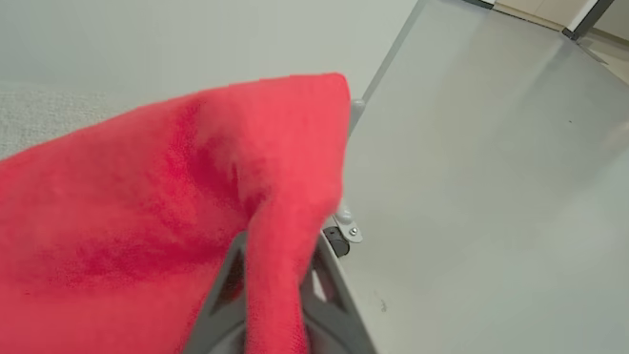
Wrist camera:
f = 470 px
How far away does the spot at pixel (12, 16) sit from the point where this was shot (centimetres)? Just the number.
57.3
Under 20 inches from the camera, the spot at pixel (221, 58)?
no
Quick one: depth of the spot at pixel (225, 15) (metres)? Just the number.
0.710
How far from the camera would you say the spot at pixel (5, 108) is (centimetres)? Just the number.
31.5
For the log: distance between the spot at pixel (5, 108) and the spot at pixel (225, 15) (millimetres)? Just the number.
448
